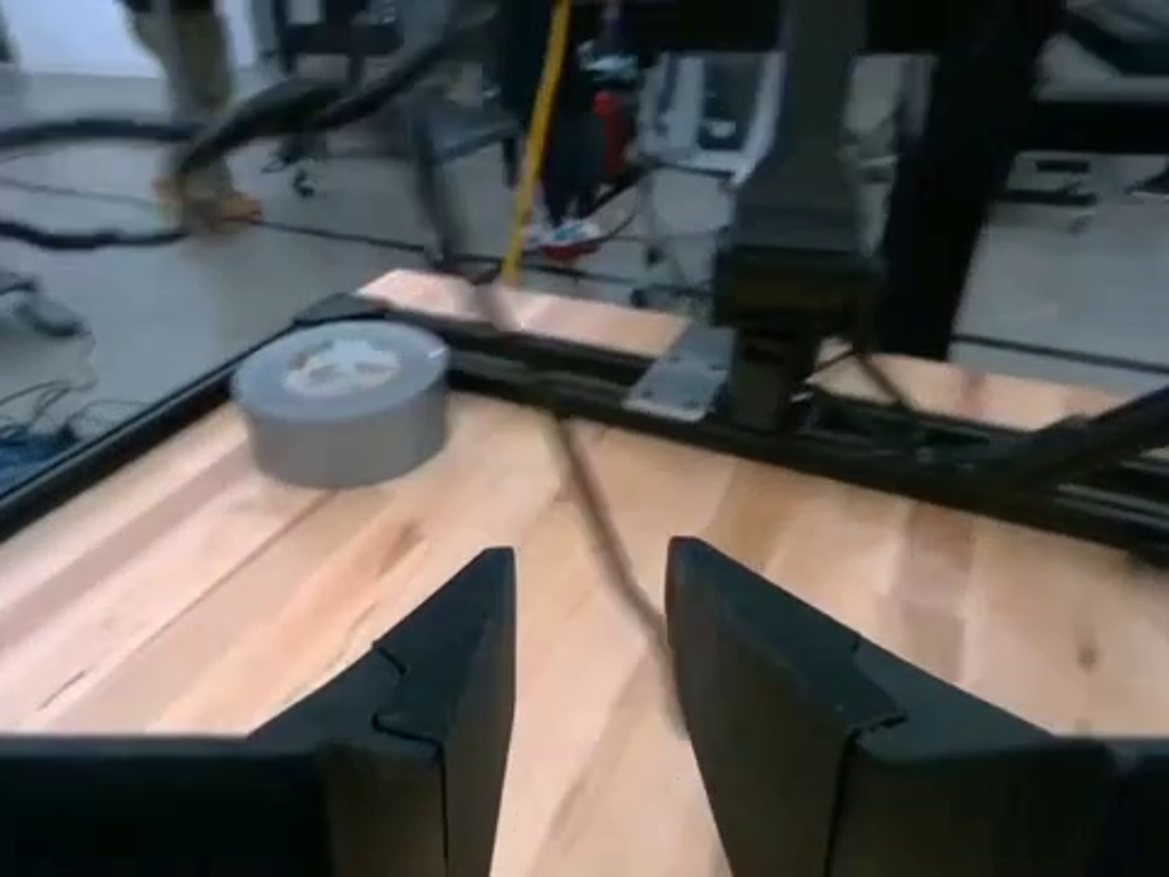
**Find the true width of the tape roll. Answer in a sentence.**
In reality, the tape roll is 127 millimetres wide.

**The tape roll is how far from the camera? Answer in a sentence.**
From where the picture was taken, the tape roll is about 478 millimetres away.

